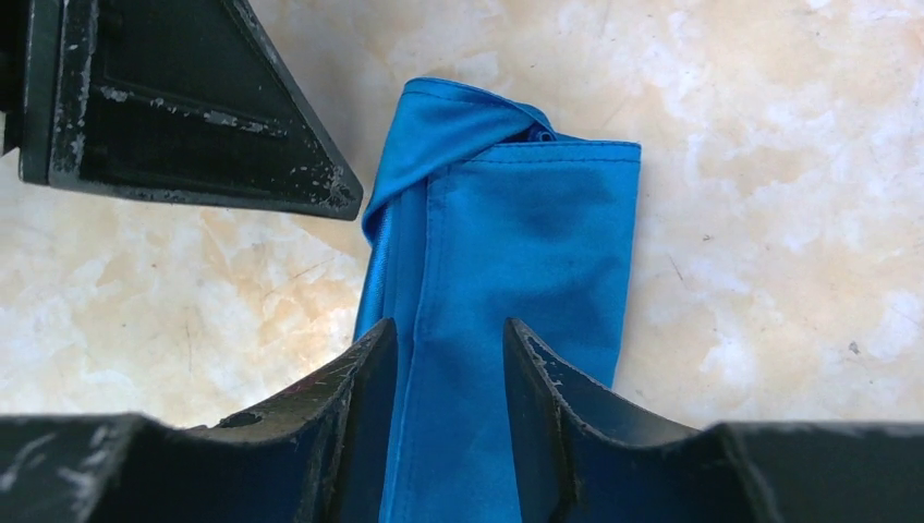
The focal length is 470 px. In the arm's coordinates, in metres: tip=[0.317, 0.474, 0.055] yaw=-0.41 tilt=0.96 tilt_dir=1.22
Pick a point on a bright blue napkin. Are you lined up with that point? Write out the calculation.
Bright blue napkin: pixel (498, 220)
Going straight down, the gripper lands at: (456, 326)
Gap right in the picture ≈ 0.015 m
Gap up in the picture ≈ 0.037 m
Picture right, in the arm's axes = (cos(yaw), sin(yaw)) = (cos(-0.41), sin(-0.41)) = (0.917, -0.399)
Picture up, in the arm's axes = (-sin(yaw), cos(yaw)) = (0.399, 0.917)
Move = gap right * picture right + gap up * picture up = 0.015 * (0.917, -0.399) + 0.037 * (0.399, 0.917) = (0.029, 0.028) m
New position = tip + move = (0.317, 0.474) + (0.029, 0.028) = (0.346, 0.502) m
Distance to move = sqrt(0.029^2 + 0.028^2) = 0.040 m
Lined up (within 0.02 m)? 0.040 >= 0.02, so no
